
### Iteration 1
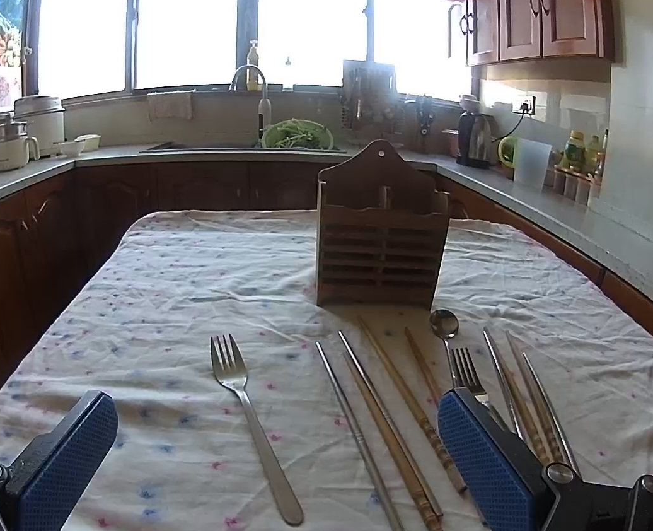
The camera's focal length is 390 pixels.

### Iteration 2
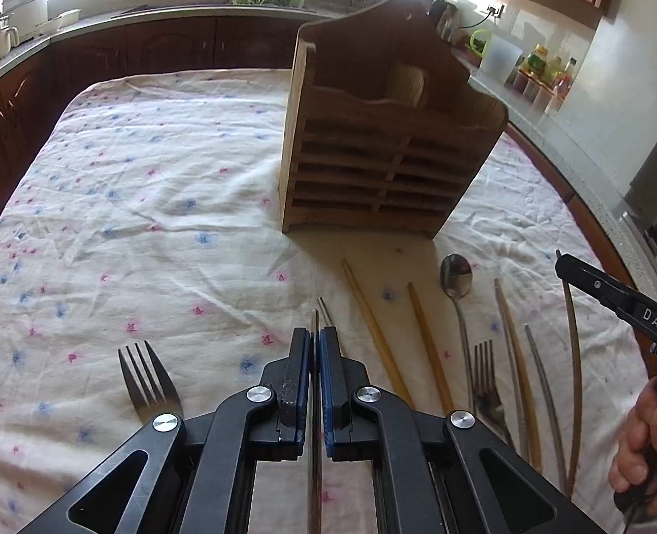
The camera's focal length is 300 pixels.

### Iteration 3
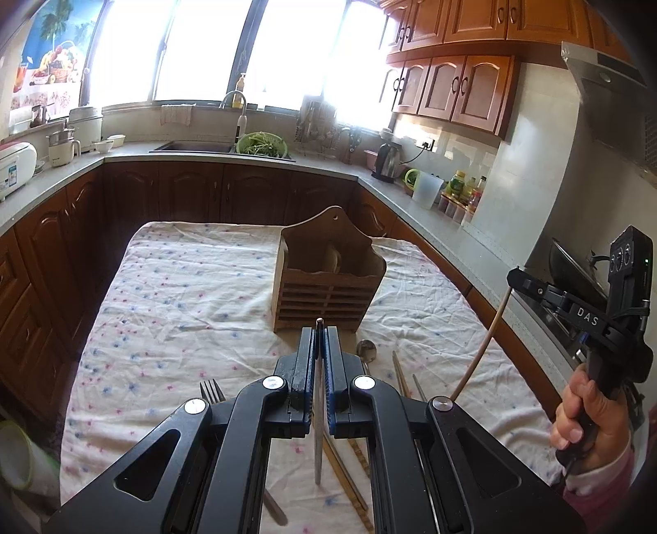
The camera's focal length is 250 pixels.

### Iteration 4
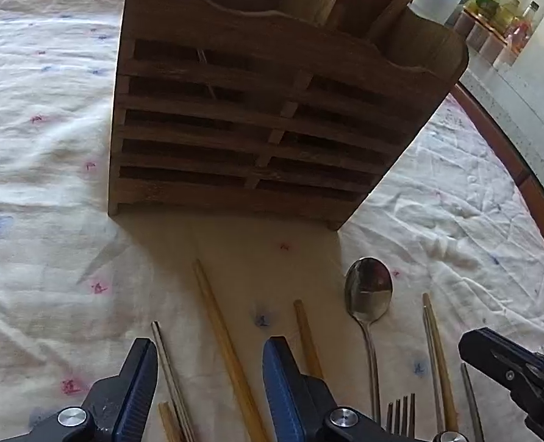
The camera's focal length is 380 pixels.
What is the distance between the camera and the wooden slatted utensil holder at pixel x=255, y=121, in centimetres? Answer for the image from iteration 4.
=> Approximately 15.5 cm
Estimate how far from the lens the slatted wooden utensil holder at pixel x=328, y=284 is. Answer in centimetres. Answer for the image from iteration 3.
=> Approximately 34.3 cm
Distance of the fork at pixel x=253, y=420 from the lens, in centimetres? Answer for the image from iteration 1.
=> Approximately 26.7 cm
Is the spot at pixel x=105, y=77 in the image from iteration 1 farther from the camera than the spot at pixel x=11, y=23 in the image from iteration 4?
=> Yes
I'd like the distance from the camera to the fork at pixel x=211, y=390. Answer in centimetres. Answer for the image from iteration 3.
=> Approximately 26.0 cm
